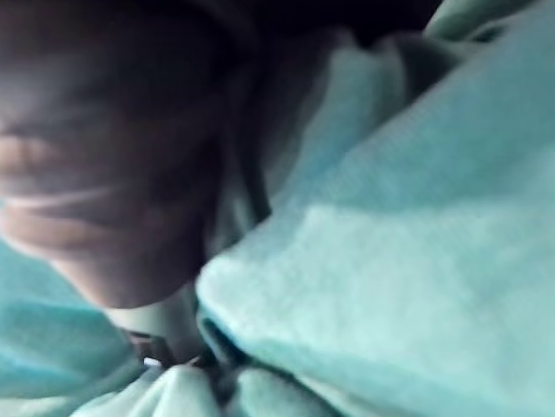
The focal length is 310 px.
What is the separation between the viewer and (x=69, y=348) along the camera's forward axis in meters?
0.08

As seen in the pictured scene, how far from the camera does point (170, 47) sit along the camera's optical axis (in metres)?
0.05

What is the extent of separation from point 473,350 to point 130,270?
0.06 metres

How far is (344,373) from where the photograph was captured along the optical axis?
4.7 centimetres

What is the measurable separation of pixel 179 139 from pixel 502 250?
0.178 feet

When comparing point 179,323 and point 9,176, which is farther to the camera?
point 179,323

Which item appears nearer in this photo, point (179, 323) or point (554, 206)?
point (554, 206)

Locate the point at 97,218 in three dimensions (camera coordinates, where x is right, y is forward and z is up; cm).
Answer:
(-3.5, 5.9, -0.2)

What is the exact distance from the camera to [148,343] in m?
0.07

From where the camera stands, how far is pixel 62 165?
0.05 meters

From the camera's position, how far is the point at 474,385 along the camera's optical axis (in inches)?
1.54

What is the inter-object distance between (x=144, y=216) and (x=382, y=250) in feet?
0.15

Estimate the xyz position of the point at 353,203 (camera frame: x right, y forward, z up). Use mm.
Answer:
(13, 53, 1)

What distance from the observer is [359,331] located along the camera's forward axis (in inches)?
1.82

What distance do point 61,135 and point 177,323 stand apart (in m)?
0.05

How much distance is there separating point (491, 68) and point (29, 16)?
0.07 m

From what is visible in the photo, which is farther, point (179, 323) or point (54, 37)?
point (179, 323)

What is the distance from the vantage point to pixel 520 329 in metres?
0.04

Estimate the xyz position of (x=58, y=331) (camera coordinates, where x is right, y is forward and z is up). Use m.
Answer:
(-0.057, 0.079, -0.032)

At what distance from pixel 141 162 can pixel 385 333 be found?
48 mm

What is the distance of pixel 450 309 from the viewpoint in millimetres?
42
